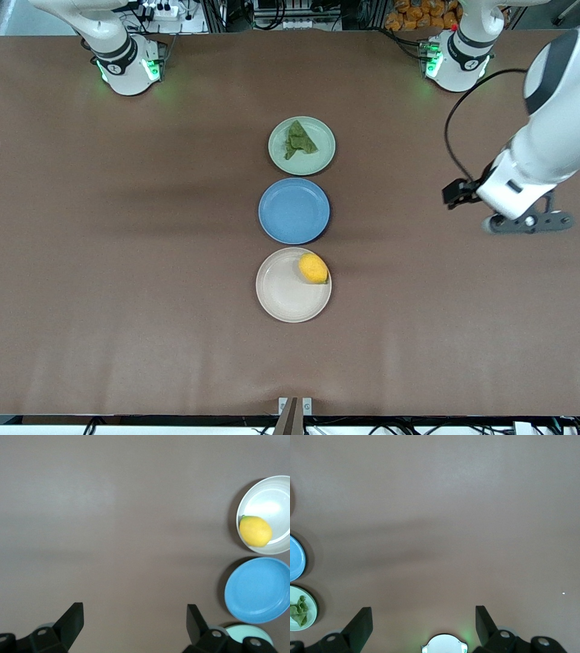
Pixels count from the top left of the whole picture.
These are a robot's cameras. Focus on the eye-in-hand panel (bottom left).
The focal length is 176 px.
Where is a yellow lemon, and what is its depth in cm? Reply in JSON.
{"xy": [255, 530], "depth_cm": 42.3}
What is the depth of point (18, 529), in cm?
47.5
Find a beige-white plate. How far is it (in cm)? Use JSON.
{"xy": [267, 502], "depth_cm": 45.7}
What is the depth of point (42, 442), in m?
0.434
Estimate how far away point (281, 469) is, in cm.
44.6
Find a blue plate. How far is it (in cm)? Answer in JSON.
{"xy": [260, 589], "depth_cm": 49.9}
